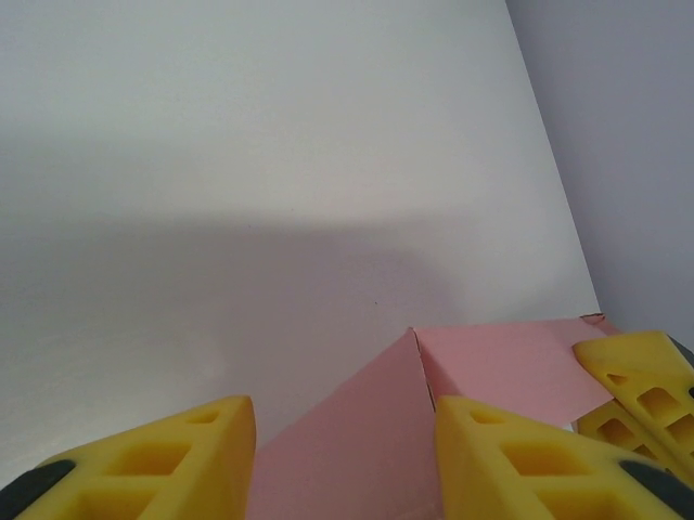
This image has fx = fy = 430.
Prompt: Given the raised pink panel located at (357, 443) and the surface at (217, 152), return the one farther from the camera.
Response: The surface at (217, 152).

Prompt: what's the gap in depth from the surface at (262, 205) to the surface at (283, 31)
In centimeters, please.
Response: 4.6 cm.

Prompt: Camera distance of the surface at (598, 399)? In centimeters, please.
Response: 15.6 cm.

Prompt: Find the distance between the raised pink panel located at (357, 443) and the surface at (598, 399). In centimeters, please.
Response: 9.7 cm.

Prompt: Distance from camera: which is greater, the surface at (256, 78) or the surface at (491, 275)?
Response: The surface at (491, 275).

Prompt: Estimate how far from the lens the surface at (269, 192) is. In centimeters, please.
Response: 22.0 cm.

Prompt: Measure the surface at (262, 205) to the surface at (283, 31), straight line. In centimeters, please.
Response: 12.2 cm.

